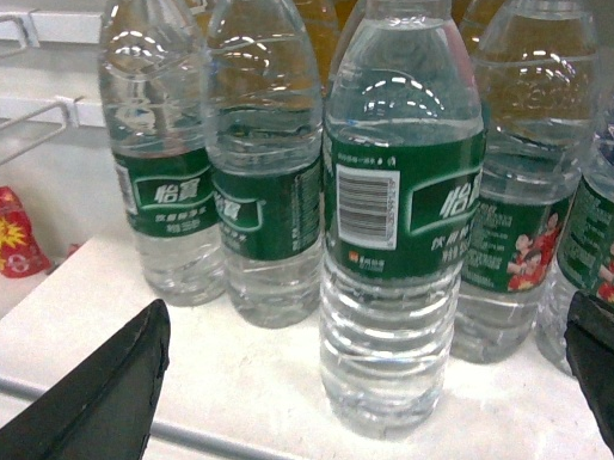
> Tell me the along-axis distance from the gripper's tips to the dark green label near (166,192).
approx. 16.2 cm
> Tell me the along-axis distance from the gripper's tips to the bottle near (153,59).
approx. 17.5 cm
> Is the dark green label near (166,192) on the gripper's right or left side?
left
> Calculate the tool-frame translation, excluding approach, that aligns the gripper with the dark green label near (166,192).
left: 10.0 cm; down: 6.1 cm
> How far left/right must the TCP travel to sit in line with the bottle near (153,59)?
left: 9.9 cm
